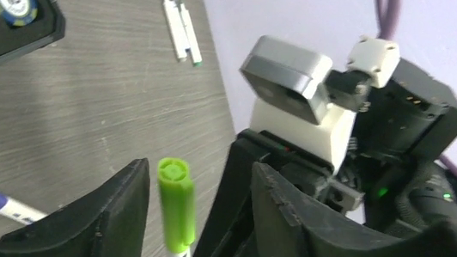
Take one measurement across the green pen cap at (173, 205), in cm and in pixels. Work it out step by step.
True size: about 1.2 cm
Edge pixels: (161, 207), (194, 203)
Size in the image = sqrt((194 - 161)^2 + (207 - 203)^2) = 33 px
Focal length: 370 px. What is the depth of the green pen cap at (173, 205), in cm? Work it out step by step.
Depth = focal length * true size / size in the image = 370 * 1.2 / 33 = 13.5 cm
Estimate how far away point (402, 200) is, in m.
0.261
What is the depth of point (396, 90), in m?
0.224
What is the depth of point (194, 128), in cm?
58.0
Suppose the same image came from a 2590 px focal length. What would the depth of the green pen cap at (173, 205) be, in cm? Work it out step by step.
Depth = focal length * true size / size in the image = 2590 * 1.2 / 33 = 94.2 cm
